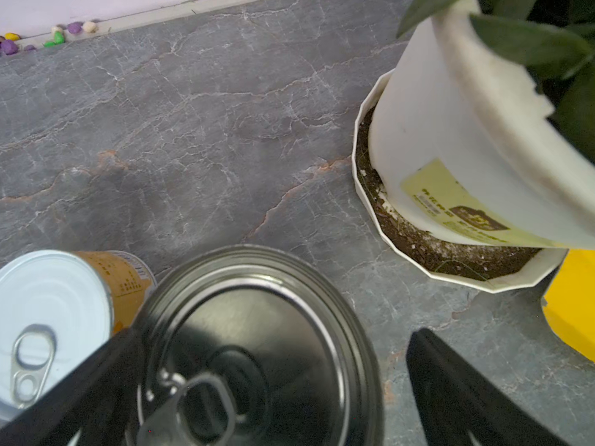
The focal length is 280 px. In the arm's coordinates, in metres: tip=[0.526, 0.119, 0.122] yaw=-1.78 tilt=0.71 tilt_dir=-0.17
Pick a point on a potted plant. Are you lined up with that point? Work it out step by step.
Potted plant: at (434, 136)
Going straight down, the gripper lands at: (277, 303)
Gap right in the image ~ 0.068 m
Gap up in the image ~ 0.076 m
Image right, in the arm's axes = (cos(yaw), sin(yaw)) = (cos(-1.78), sin(-1.78)) = (-0.208, -0.978)
Image up, in the arm's axes = (-sin(yaw), cos(yaw)) = (0.978, -0.208)
Move = gap right * image right + gap up * image up = 0.068 * (-0.208, -0.978) + 0.076 * (0.978, -0.208) = (0.060, -0.082) m
Goal = tip + move = (0.526, 0.119) + (0.060, -0.082) = (0.586, 0.037) m
Distance to move = sqrt(0.060**2 + (-0.082)**2) = 0.102 m
Lined up (within 0.02 m)? 0.102 >= 0.02, so no
